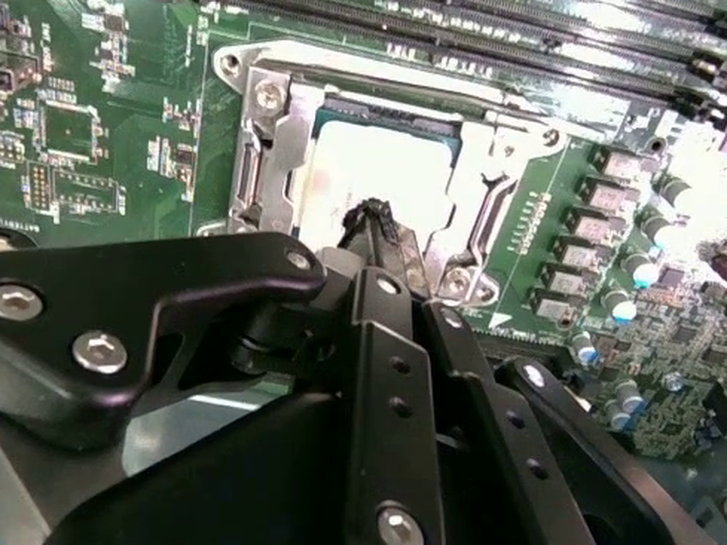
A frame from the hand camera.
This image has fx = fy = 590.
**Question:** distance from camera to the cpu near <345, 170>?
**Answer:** Around 17.3 centimetres.

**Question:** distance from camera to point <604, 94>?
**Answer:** Around 16.8 centimetres.

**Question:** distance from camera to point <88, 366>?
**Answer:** Around 6.9 centimetres.

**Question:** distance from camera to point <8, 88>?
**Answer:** Around 15.4 centimetres.

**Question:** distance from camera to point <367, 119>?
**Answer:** Around 16.7 centimetres.

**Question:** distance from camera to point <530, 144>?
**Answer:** Around 17.5 centimetres.

